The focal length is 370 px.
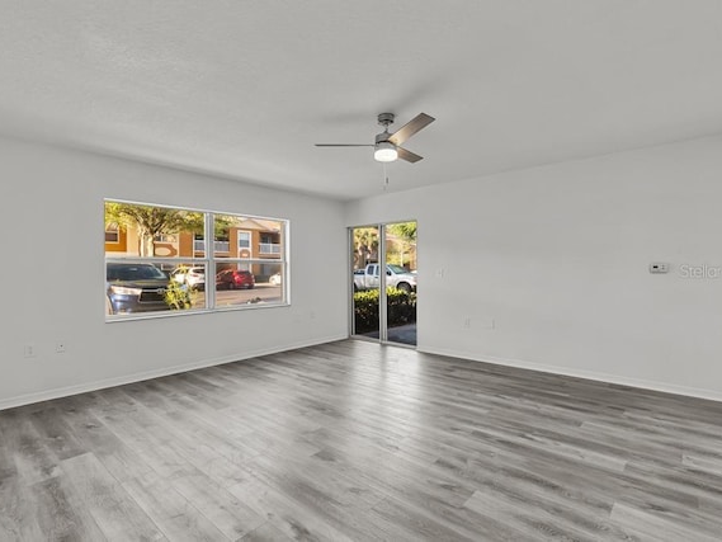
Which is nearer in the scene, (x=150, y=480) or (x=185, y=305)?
(x=150, y=480)

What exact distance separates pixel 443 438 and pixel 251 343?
3515 mm

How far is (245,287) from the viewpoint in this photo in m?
5.64

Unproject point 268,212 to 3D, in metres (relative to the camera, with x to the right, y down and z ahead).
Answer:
(-1.44, -0.90, 5.74)

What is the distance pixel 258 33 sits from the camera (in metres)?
2.03

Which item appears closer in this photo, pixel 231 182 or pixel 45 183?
pixel 45 183

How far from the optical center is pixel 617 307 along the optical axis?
4303 mm

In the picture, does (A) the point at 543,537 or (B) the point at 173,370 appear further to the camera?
(B) the point at 173,370

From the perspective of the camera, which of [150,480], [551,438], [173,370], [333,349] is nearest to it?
[150,480]

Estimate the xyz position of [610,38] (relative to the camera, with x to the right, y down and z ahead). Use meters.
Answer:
(1.40, -1.31, 2.16)

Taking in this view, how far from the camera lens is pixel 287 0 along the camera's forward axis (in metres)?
1.78

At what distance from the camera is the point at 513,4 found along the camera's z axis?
1.86 metres

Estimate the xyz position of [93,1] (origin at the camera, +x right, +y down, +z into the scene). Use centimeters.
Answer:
(-128, -128, 175)

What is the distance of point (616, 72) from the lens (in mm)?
2550

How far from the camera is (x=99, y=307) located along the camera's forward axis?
403 centimetres

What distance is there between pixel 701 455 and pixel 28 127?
592cm

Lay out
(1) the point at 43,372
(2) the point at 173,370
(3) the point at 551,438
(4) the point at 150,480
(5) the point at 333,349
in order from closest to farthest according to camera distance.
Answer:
(4) the point at 150,480 → (3) the point at 551,438 → (1) the point at 43,372 → (2) the point at 173,370 → (5) the point at 333,349

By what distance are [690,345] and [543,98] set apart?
3.02m

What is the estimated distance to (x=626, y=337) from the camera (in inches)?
167

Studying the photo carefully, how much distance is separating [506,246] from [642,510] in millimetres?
3473

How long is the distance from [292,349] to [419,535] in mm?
4401

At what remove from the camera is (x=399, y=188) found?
5.96 meters

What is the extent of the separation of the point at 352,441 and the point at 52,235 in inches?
142
